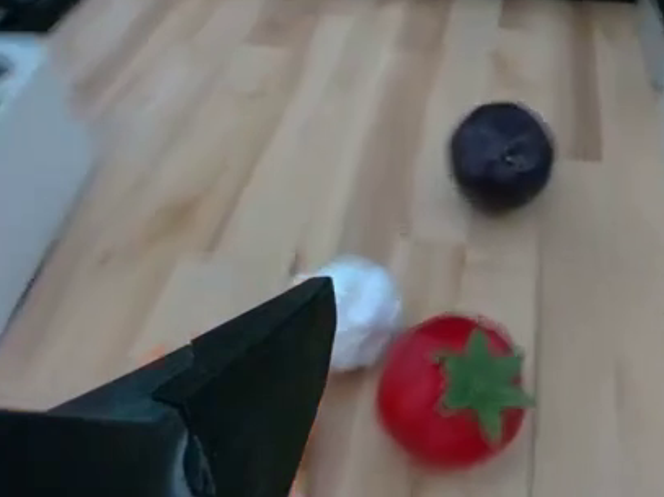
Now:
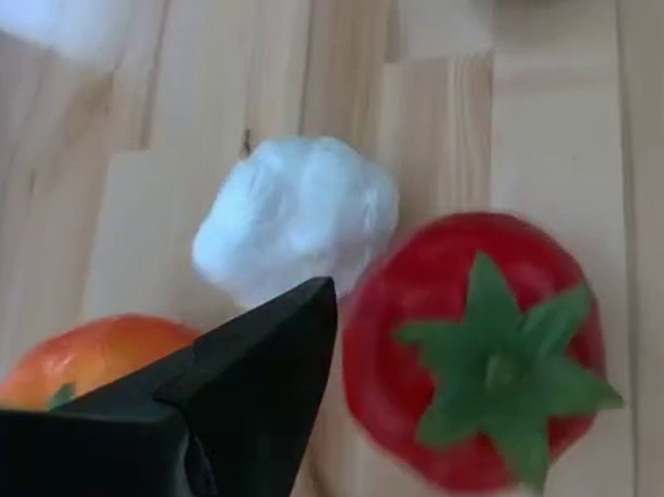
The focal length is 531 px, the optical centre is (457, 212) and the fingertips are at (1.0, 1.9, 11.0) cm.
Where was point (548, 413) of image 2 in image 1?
[504, 405]
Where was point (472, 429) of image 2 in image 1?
[467, 404]
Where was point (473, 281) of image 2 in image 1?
[471, 338]
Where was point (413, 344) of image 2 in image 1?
[438, 362]
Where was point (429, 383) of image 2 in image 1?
[444, 382]
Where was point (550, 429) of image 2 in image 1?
[503, 416]
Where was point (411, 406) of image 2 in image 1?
[434, 392]
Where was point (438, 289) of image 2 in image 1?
[450, 340]
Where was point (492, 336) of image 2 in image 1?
[476, 366]
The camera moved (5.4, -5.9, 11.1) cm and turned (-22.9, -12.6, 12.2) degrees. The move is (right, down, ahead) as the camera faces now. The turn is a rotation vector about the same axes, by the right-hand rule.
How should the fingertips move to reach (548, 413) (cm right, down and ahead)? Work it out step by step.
Same point in image 1: (504, 405)
Lens distortion: small
Corrected for the turn = (504, 405) rotated by (22.9, 12.6, -12.2) degrees = (638, 163)
Disparity in y = 163 - 413 = -250 px
Pixels from centre = 163 - 212 = -49 px
Depth = (focal length * move down - pixels from centre * move ahead) / disparity = (531 * (-5.9) - (-49) * 11.1) / (-250) = (-3132.9 - (-543.9)) / (-250) = -2589 / (-250) = 10.4 cm
Right of the camera = (x - centre x) * depth / focal length = (548 - 457) * 10.4 / 531 = 1.8 cm
Down from the camera = (y - centre y) * depth / focal length = (413 - 212) * 10.4 / 531 = 3.9 cm
From the fingertips = (right, down, depth) - fingertips = (1.8, 3.9, 10.4) - (1.0, 1.9, 11.0) = (0.8, 2.0, -0.6) cm
Between the fingers? maybe
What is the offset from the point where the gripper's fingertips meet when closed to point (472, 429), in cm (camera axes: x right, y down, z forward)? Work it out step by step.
Same point in image 1: (467, 404)
Lens distortion: small
Corrected for the turn = (467, 404) rotated by (22.9, 12.6, -12.2) degrees = (600, 169)
Disparity in y = 169 - 429 = -260 px
Pixels from centre = 169 - 212 = -43 px
Depth = (focal length * move down - pixels from centre * move ahead) / disparity = (531 * (-5.9) - (-43) * 11.1) / (-260) = (-3132.9 - (-477.3)) / (-260) = -2655.6 / (-260) = 10.2 cm
Right of the camera = (x - centre x) * depth / focal length = (472 - 457) * 10.2 / 531 = 0.3 cm
Down from the camera = (y - centre y) * depth / focal length = (429 - 212) * 10.2 / 531 = 4.2 cm
From the fingertips = (right, down, depth) - fingertips = (0.3, 4.2, 10.2) - (1.0, 1.9, 11.0) = (-0.7, 2.3, -0.8) cm
Between the fingers? no
